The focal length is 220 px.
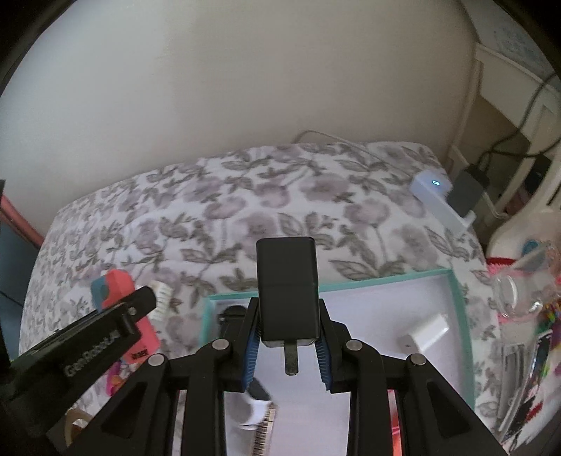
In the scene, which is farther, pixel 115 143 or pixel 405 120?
pixel 115 143

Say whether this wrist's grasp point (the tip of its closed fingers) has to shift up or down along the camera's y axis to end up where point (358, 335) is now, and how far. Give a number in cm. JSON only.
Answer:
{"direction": "down", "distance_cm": 5.9}

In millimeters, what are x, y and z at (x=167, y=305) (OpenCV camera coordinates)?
(-161, 81, 259)

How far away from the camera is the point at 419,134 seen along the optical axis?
0.368 meters

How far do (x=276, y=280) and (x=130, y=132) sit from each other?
1.771 feet

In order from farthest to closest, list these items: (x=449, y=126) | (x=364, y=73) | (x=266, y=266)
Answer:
(x=449, y=126) > (x=364, y=73) > (x=266, y=266)

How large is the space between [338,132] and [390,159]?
0.123m

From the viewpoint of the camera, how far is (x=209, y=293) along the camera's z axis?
26.1 cm

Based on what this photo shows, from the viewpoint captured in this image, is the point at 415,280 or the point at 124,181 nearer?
the point at 415,280

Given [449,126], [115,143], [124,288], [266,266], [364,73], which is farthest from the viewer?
[115,143]

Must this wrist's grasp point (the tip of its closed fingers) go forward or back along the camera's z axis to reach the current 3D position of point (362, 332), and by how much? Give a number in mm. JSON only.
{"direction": "forward", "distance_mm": 81}

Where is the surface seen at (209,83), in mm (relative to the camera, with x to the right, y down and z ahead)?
(-142, -311, 306)

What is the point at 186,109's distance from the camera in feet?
1.135

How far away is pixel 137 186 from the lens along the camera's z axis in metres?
0.417

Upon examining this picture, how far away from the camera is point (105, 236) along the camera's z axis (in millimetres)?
354

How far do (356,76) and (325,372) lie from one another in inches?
17.36

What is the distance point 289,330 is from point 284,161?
33.5 cm

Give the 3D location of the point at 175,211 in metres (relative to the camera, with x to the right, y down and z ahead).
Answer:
(-0.191, -0.062, 0.342)

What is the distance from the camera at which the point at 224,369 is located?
68 mm

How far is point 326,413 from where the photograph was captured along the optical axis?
0.172 meters

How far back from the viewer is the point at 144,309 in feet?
0.398

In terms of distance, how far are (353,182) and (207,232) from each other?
0.238m

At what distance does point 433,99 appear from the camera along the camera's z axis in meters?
0.290

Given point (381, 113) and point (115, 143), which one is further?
point (115, 143)

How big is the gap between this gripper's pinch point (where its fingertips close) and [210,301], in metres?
0.133

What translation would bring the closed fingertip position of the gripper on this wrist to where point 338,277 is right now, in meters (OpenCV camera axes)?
(0.063, 0.000, 0.121)

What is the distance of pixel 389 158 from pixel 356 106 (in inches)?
4.86
